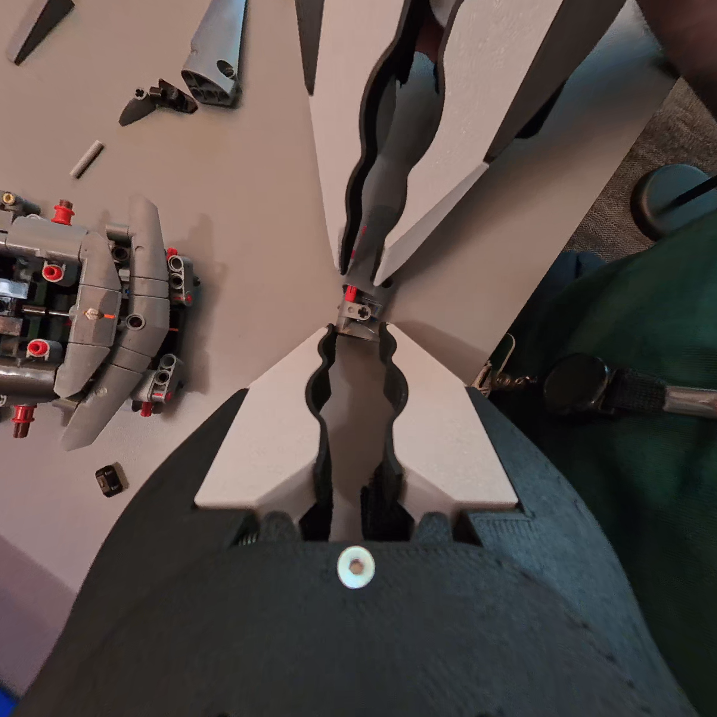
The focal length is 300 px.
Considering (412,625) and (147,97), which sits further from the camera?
(147,97)

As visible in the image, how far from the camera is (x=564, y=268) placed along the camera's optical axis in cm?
26.4

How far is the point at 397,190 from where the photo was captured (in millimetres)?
166

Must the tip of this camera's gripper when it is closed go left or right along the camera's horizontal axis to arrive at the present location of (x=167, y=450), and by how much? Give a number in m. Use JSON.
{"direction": "left", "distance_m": 0.101}

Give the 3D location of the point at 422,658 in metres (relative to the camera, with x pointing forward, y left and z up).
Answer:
(0.040, -0.009, -0.040)

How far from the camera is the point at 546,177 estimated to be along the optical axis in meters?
0.166

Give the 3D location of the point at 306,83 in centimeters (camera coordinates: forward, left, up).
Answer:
(10.3, 1.8, 9.4)

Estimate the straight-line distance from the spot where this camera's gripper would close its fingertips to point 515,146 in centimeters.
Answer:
13.5

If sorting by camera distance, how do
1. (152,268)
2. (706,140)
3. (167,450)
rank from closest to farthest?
1. (152,268)
2. (167,450)
3. (706,140)

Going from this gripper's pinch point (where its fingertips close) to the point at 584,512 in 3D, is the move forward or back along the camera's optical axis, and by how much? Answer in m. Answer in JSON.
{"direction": "back", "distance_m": 0.091}

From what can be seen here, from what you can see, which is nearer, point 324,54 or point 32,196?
point 324,54

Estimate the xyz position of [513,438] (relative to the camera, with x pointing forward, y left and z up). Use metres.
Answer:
(0.077, -0.039, -0.020)

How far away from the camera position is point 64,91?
16.8 centimetres

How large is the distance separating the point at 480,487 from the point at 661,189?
4.335 ft

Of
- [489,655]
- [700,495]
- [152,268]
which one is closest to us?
[489,655]

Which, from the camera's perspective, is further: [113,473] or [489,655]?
[113,473]

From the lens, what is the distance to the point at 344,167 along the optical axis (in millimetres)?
112

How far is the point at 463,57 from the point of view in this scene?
0.087m

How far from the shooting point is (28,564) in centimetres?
15.4

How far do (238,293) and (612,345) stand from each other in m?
0.182

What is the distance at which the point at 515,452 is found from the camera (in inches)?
2.87

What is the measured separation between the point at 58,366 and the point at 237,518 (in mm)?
119

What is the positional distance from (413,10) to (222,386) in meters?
0.163

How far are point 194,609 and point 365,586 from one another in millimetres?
26

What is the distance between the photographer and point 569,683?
0.125ft

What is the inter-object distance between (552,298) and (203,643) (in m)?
0.247

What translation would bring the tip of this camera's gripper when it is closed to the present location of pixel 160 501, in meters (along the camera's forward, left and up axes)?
(-0.089, 0.041, -0.045)
